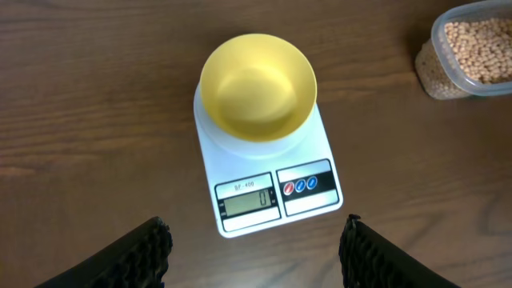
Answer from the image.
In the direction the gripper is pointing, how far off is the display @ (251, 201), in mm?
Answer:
170 millimeters
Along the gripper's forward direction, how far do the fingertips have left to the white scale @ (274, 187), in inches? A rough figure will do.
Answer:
7 inches
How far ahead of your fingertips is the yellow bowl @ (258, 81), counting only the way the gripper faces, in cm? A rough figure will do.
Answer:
24 centimeters
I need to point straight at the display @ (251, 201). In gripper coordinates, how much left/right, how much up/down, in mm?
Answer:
Left: 7 millimeters / down: 119 millimeters
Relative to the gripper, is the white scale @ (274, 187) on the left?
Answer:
No
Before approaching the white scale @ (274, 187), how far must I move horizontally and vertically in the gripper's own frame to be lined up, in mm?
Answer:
Right: 20 millimeters / down: 108 millimeters
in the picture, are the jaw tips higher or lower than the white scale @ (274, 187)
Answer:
Lower
